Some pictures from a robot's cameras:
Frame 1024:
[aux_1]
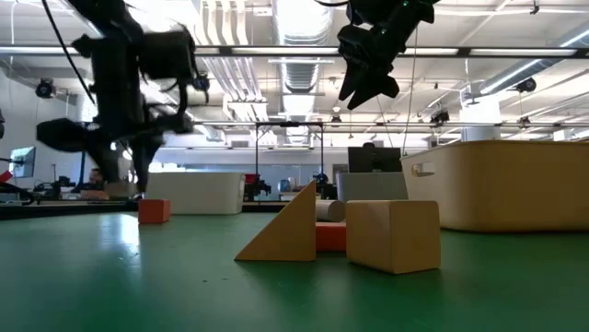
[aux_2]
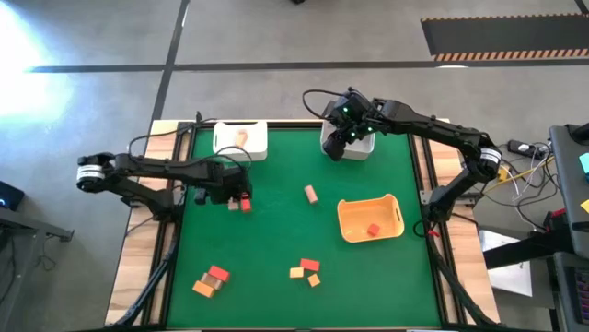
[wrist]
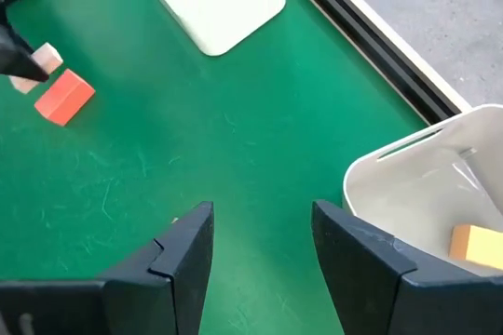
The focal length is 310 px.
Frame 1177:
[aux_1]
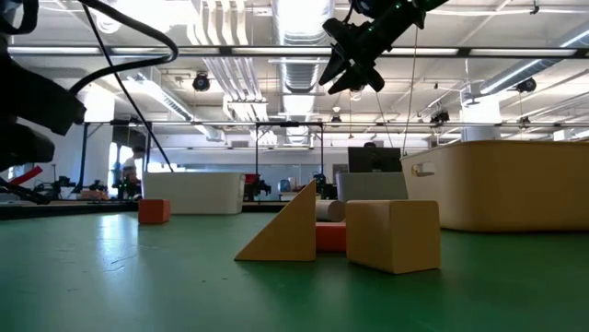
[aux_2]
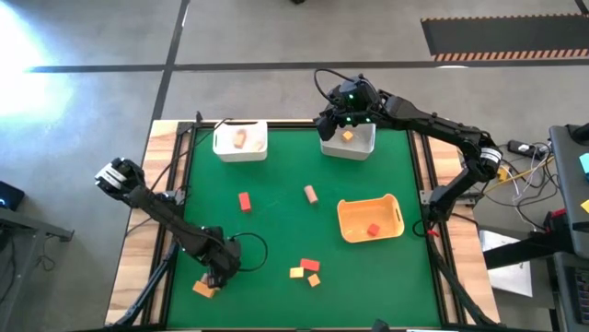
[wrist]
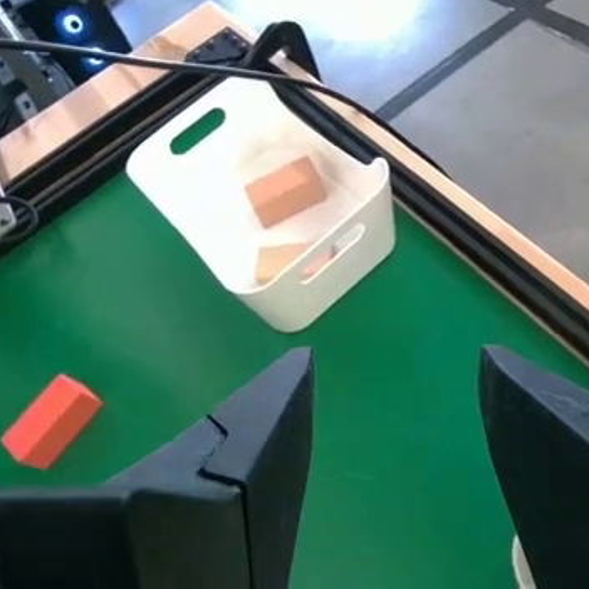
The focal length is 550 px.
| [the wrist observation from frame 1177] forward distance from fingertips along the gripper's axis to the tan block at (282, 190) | 34.7 centimetres |
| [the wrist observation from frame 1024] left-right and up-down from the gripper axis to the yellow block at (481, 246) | right: 18.3 centimetres; down: 9.0 centimetres |
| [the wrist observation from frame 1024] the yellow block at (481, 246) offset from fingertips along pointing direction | 10.9 centimetres |
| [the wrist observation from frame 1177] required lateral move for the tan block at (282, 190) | left |
